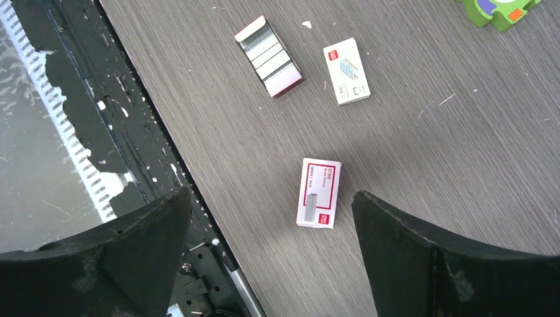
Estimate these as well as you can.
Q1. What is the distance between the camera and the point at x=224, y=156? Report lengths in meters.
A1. 0.314 meters

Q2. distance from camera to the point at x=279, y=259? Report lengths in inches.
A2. 12.1 inches

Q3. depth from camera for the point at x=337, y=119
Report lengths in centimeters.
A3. 28.7 centimeters

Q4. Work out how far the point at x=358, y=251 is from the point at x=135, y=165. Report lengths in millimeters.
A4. 268 millimeters

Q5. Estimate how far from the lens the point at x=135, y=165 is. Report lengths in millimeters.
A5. 337 millimeters

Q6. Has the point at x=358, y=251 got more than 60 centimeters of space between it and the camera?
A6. no

